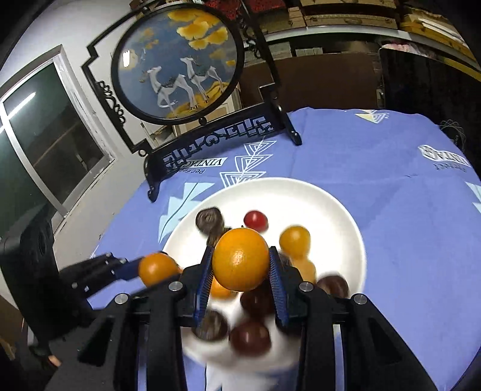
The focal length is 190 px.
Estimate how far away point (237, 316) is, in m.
0.182
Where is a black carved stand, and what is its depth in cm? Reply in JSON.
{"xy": [180, 66], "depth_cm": 30.0}
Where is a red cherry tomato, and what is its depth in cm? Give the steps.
Location: (255, 220)
Endpoints: (244, 215), (268, 225)
Span in pixels = sqrt((268 - 244)**2 + (225 - 215)**2) = 26 px
True span ~ 3.3 cm
Distance from the camera = focal length * true span / span in pixels = 190 * 3.3 / 26 = 24.1 cm
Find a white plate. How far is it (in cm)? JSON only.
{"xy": [316, 195], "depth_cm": 22.9}
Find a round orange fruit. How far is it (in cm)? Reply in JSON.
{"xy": [158, 268], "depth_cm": 13.9}
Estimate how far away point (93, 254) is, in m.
0.354
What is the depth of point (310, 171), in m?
0.313
